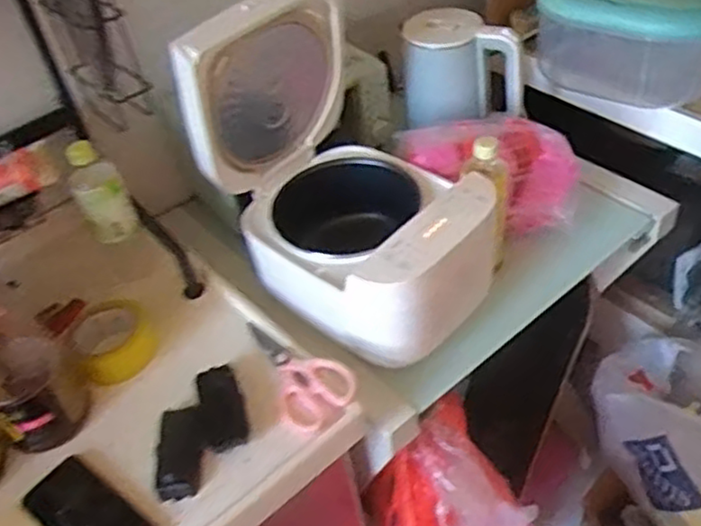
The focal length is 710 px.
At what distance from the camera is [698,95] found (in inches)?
41.60

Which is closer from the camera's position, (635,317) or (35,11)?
(35,11)

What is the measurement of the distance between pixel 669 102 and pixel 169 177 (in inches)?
30.53

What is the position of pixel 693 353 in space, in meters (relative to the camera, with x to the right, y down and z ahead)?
(0.610, 0.161, 1.264)

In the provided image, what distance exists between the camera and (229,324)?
89.5 centimetres

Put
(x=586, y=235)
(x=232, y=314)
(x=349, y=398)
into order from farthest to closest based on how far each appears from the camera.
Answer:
1. (x=586, y=235)
2. (x=232, y=314)
3. (x=349, y=398)

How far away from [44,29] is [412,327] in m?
0.557

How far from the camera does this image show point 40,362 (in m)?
0.769

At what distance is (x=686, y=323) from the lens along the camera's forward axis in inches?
50.75

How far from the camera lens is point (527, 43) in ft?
3.916

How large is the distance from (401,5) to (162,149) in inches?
20.98

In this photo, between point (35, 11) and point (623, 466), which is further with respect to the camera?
point (623, 466)

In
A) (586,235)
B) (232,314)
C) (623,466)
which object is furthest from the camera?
(623,466)

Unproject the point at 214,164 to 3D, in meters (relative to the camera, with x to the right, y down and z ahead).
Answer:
(-0.167, -0.122, 0.869)

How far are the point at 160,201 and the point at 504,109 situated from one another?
22.59 inches

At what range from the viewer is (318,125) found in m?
0.967

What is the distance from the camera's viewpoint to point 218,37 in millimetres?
753

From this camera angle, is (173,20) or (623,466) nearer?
(173,20)

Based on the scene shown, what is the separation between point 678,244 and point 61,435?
1.072 metres

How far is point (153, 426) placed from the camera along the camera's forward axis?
78.9cm

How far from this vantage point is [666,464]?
1.116 metres

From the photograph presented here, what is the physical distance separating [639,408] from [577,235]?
355 millimetres

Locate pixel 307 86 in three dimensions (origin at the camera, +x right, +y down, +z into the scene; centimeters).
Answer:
(-5.5, -22.8, 91.1)
